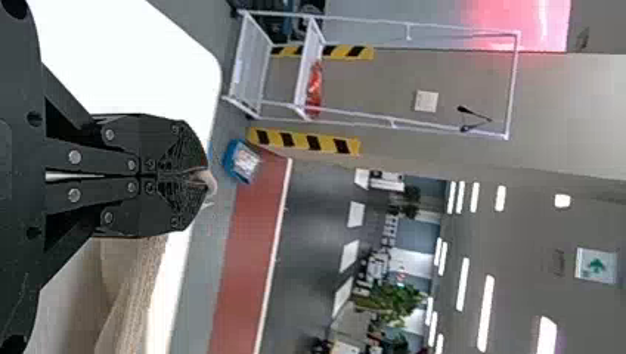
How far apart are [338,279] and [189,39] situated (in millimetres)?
6488

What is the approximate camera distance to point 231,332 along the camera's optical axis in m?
2.509

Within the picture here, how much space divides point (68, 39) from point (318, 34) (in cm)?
182.4

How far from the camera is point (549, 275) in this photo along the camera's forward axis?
3422 mm

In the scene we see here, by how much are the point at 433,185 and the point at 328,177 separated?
11230 millimetres

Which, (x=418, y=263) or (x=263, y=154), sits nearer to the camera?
(x=263, y=154)

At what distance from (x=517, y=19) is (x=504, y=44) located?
172mm

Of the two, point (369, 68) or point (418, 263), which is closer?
point (369, 68)

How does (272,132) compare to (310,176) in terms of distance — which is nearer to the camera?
(272,132)

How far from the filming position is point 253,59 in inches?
83.03

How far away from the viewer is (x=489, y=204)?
6.529 metres

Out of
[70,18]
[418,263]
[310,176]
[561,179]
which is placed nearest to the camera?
[70,18]

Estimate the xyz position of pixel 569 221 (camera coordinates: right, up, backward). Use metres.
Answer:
(2.576, -0.467, -3.184)

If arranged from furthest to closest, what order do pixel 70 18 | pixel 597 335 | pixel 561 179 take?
pixel 597 335 → pixel 561 179 → pixel 70 18

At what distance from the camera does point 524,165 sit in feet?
5.637

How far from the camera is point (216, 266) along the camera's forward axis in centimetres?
214.9

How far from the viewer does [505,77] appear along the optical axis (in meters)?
1.814

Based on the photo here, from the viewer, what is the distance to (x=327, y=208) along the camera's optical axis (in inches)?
191.91

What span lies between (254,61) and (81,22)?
74.02 inches

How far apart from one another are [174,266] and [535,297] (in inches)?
173.99

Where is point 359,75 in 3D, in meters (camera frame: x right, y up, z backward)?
(0.300, 0.646, -2.067)

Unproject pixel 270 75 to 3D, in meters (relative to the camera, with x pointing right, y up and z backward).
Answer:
(-0.296, 0.701, -2.244)

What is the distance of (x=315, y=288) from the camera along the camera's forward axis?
4836 mm
